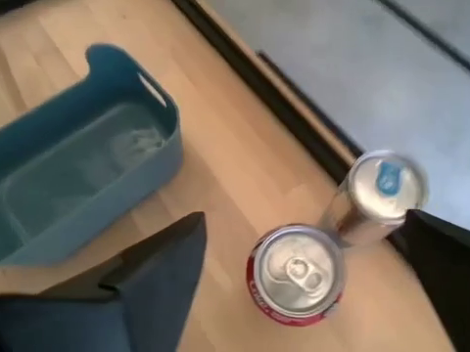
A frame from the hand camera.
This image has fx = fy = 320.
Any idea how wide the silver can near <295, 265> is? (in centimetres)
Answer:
5.9
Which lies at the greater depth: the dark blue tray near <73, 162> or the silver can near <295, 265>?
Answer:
dark blue tray
